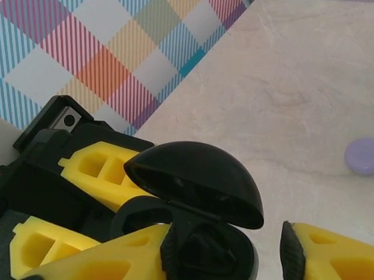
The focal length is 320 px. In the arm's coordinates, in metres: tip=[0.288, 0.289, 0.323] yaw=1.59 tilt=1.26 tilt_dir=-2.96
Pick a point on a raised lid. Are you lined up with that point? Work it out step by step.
Raised lid: at (196, 180)
Going straight down, the gripper lands at: (232, 242)
Offset right in the picture ≈ -0.002 m
Offset up in the picture ≈ 0.012 m
Picture right, in the arm's axes = (cos(yaw), sin(yaw)) = (cos(1.59), sin(1.59)) = (-0.019, 1.000)
Picture up, in the arm's axes = (-sin(yaw), cos(yaw)) = (-1.000, -0.019)
Move = offset right · picture right + offset up · picture up = -0.002 · (-0.019, 1.000) + 0.012 · (-1.000, -0.019) = (-0.012, -0.002) m
Target = tip + move = (0.288, 0.289) + (-0.012, -0.002) = (0.276, 0.287) m
Length of the move = √((-0.012)² + (-0.002)²) = 0.012 m
Lined up (within 0.02 m)? 0.012 < 0.02, so yes
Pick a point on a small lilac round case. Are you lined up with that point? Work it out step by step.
Small lilac round case: at (366, 156)
Going straight down, the gripper lands at: (232, 242)
Offset right in the picture ≈ 0.048 m
Offset up in the picture ≈ 0.204 m
Picture right, in the arm's axes = (cos(yaw), sin(yaw)) = (cos(1.59), sin(1.59)) = (-0.019, 1.000)
Picture up, in the arm's axes = (-sin(yaw), cos(yaw)) = (-1.000, -0.019)
Move = offset right · picture right + offset up · picture up = 0.048 · (-0.019, 1.000) + 0.204 · (-1.000, -0.019) = (-0.205, 0.044) m
Target = tip + move = (0.288, 0.289) + (-0.205, 0.044) = (0.083, 0.333) m
Length of the move = √((-0.205)² + 0.044²) = 0.210 m
Lined up (within 0.02 m)? 0.210 ≥ 0.02, so no
